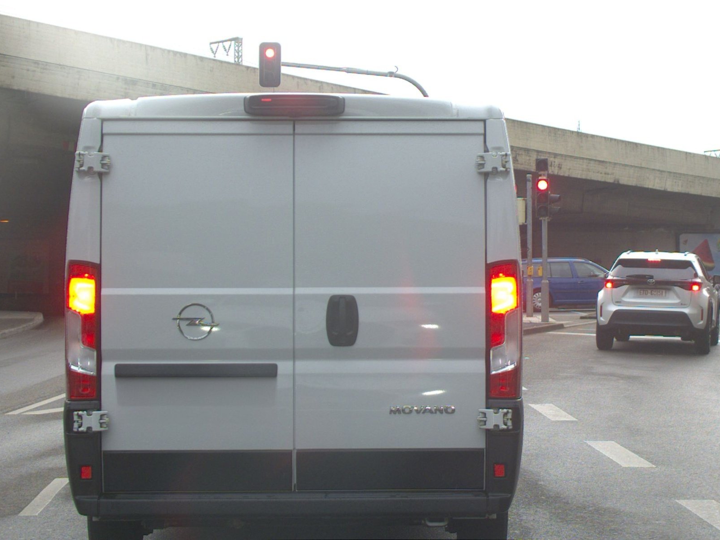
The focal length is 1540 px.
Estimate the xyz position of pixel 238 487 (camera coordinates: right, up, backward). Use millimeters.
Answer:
(-523, -928, -6644)

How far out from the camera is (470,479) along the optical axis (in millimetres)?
6730

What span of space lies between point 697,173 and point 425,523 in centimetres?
5939

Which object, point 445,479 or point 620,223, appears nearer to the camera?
point 445,479

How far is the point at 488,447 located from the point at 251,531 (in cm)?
134

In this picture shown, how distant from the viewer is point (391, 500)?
671cm

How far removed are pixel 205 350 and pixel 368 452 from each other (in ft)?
2.74

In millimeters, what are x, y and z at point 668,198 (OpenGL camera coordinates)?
(13601, 3122, -67694)

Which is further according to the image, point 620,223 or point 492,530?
point 620,223

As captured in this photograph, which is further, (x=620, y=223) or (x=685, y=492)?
(x=620, y=223)

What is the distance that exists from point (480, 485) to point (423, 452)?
29 centimetres

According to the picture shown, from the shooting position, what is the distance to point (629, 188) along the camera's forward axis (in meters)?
63.6

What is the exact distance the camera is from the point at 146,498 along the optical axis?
657 cm

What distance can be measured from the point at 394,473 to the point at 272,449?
0.54 m

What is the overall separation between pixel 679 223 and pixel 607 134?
1429 centimetres

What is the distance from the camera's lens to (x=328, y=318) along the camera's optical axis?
21.9 ft

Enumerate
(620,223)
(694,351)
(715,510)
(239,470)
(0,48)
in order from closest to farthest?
(239,470) < (715,510) < (694,351) < (0,48) < (620,223)

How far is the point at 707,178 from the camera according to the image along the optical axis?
64.9 m

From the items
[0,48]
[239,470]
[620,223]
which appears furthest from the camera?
[620,223]

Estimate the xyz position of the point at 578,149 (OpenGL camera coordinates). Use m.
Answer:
(8.13, 4.46, -57.10)

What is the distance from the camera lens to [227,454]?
669 cm

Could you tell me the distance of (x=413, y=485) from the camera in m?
6.66

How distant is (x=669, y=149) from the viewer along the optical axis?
62.5 metres
